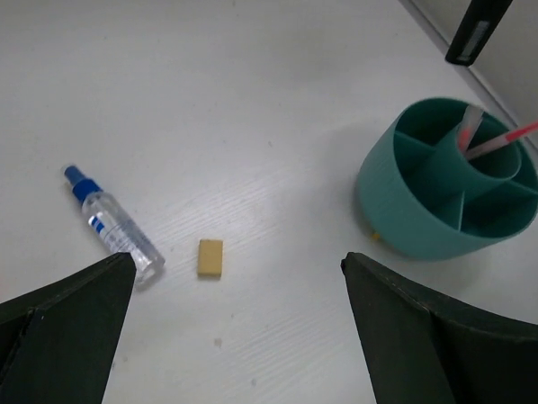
Operator: Swinging the camera right or left: which one points it more away from the teal cup?
Robot: left
Operator: If a robot asked for the item further right, in the camera's view, chose wrongly, which did it take, the tan eraser or the teal cup?
Robot: the tan eraser
